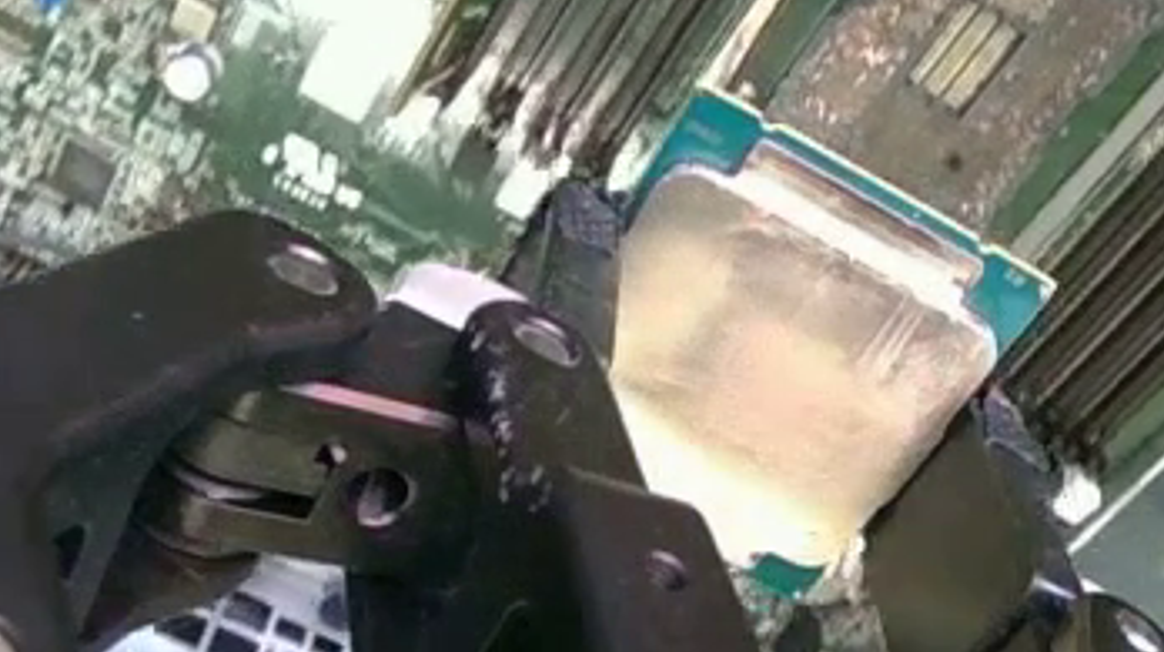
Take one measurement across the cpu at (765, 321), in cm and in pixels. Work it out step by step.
Real span ≈ 4.3 cm
Endpoints: (626, 212), (929, 449)
Apparent span = √((929 - 626)² + (449 - 212)²) = 385 px
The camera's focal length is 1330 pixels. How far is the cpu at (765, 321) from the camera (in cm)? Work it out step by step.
Distance = focal length · real span / apparent span = 1330 · 4.3 / 385 = 14.9 cm
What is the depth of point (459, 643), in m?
0.097
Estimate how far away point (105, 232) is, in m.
0.270
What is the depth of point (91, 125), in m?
0.256
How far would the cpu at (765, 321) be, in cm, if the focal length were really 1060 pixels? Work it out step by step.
Distance = focal length · real span / apparent span = 1060 · 4.3 / 385 = 11.8 cm
